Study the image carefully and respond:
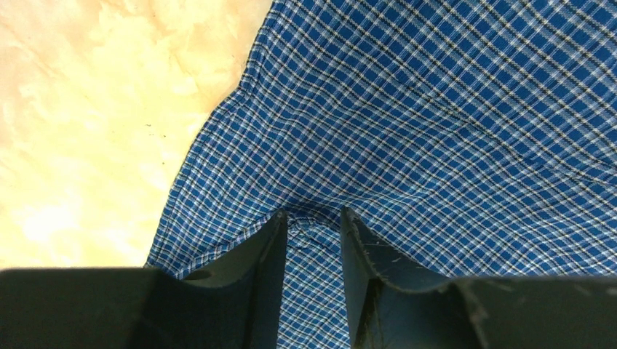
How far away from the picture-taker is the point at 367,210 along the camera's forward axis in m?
0.153

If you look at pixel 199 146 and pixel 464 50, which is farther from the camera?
pixel 199 146

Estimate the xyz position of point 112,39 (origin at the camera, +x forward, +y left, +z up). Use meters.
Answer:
(0.138, 0.089, 0.060)

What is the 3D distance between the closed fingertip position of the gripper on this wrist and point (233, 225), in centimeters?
4.6

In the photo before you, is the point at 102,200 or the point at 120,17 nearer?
the point at 120,17

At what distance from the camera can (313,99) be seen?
128mm

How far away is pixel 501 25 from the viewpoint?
0.101 meters

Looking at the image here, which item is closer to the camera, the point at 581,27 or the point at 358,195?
the point at 581,27

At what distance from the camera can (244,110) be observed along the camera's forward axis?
14.1 centimetres

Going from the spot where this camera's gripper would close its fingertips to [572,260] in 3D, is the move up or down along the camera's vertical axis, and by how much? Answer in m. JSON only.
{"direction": "down", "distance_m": 0.020}

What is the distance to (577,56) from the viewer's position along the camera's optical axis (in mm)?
100

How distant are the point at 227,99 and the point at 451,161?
0.333ft

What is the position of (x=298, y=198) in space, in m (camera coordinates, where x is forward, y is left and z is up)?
(0.151, 0.007, -0.011)

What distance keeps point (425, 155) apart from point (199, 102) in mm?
105

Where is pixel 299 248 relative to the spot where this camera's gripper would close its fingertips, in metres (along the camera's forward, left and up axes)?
(0.015, 0.008, -0.019)

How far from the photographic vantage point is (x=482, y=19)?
0.101 meters

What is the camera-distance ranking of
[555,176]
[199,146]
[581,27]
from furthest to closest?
[199,146]
[555,176]
[581,27]

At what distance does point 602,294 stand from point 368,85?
9.9 cm

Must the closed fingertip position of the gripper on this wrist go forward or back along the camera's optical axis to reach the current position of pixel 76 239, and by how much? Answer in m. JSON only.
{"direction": "forward", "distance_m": 0.033}

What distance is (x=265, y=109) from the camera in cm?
13.7

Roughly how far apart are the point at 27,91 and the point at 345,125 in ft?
0.504

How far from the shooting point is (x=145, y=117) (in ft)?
0.494

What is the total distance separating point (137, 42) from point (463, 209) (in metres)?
0.165

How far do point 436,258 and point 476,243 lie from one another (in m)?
0.021

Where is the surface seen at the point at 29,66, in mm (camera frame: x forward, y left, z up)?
(145, 133, 50)

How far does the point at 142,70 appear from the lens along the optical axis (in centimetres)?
14.2

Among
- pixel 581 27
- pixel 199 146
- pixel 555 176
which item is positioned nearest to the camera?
pixel 581 27
